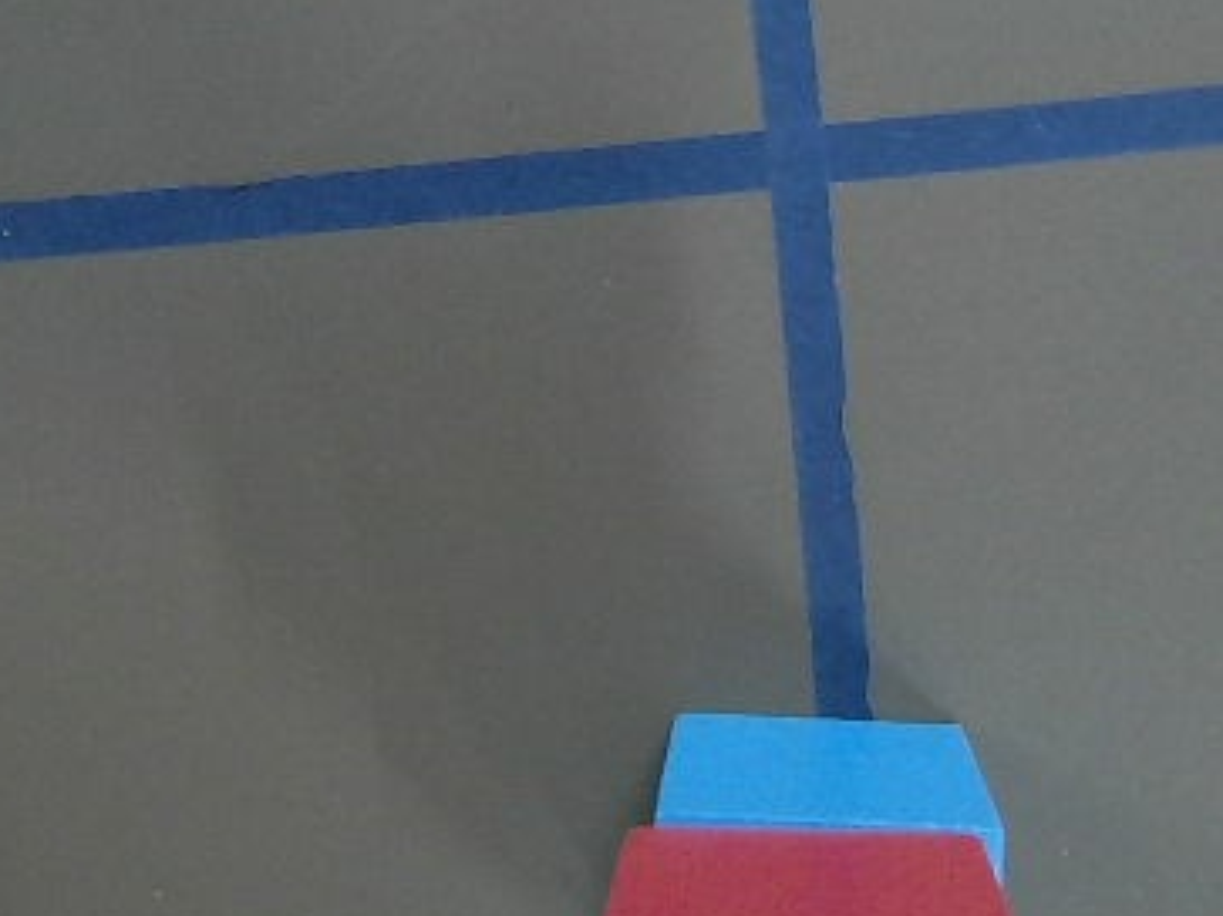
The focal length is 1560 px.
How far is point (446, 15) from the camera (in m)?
0.266
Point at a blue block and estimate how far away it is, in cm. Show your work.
Position in the image: (736, 766)
Endpoints: (668, 753), (991, 801)
Apparent span = sqrt((991 - 668)^2 + (801 - 753)^2) = 327 px
Real span ≈ 5.1 cm
Depth = focal length * real span / apparent span = 1560 * 5.1 / 327 = 24.3 cm
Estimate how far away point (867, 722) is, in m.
0.270
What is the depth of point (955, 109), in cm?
26.6
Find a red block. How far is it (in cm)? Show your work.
Position in the image: (699, 890)
Endpoints: (612, 897), (1000, 885)
Apparent span = sqrt((1000 - 612)^2 + (897 - 885)^2) = 388 px
Real span ≈ 4.9 cm
Depth = focal length * real span / apparent span = 1560 * 4.9 / 388 = 19.7 cm
